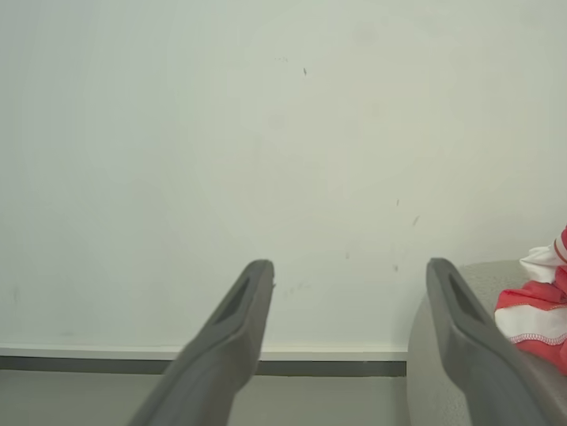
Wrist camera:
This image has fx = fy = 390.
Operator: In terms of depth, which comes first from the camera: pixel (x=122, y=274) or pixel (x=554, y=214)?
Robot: Pixel (x=554, y=214)
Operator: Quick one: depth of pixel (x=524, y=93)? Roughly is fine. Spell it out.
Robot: Twenty-two inches
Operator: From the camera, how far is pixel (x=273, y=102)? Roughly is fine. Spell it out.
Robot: Twenty-five inches
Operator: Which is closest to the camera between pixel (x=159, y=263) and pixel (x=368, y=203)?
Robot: Pixel (x=368, y=203)
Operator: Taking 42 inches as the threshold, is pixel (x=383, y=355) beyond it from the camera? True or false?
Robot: False
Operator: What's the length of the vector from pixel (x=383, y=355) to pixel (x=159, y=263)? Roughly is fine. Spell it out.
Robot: Eighteen inches
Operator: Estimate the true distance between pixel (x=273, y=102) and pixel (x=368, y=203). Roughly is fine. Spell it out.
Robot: Nine inches
